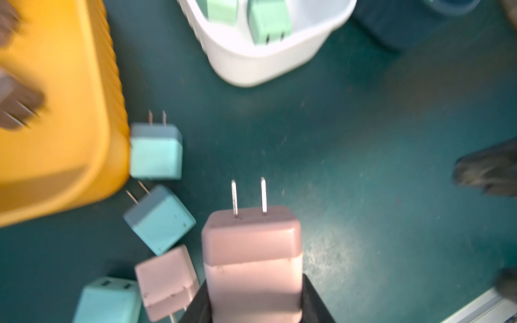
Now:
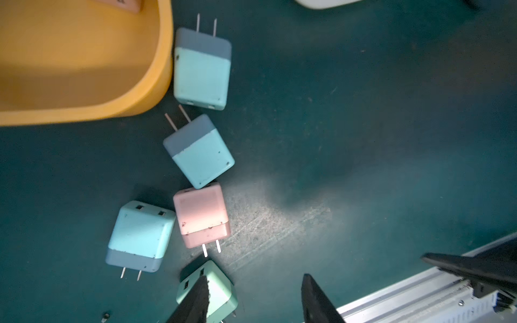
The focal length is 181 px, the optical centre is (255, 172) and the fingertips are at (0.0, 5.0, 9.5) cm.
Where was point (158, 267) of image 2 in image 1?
out of view
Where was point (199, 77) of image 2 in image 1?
[151, 157]
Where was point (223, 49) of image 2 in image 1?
[169, 132]
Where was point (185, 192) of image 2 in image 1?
[146, 261]
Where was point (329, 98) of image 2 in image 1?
[283, 147]
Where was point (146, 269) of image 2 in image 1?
out of view
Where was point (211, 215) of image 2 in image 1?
[173, 281]
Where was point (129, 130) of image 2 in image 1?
[101, 211]
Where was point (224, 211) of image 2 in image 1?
[187, 274]
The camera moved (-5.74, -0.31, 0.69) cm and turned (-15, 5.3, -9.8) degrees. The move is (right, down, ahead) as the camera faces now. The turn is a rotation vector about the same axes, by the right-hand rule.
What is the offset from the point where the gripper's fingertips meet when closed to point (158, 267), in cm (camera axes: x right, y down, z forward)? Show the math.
In image 1: out of view, so can't triangulate
Depth by eye ≈ 15.3 cm
Right of the camera ≈ -8.2 cm
Down from the camera ≈ 7.5 cm
Offset = (right, down, depth) − fingertips = (-8.2, 7.5, 15.3) − (0.0, 5.0, 9.5) = (-8.2, 2.5, 5.8) cm
If I closed now, would that point be between the fingertips? no
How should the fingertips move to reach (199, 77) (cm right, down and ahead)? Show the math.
In image 1: (151, 157)
Lens distortion: small
With the camera's turn undone = (151, 157) rotated by (15, -5.3, 9.8) degrees = (127, 82)
Shift in x = 127 − 199 = -72 px
Pixels from centre = 127 − 255 = -128 px
Depth = (focal length × move right − pixels from centre × move ahead) ÷ shift = (181 × (-5.74) − (-128) × 0.69) ÷ (-72) = (-1038.94 − (-88.32)) ÷ (-72) = -950.62 ÷ (-72) = 13.2 cm
Right of the camera ≈ -4.1 cm
Down from the camera ≈ -6.5 cm
Offset = (right, down, depth) − fingertips = (-4.1, -6.5, 13.2) − (0.0, 5.0, 9.5) = (-4.1, -11.5, 3.7) cm
If I closed now, would that point be between the fingertips? no
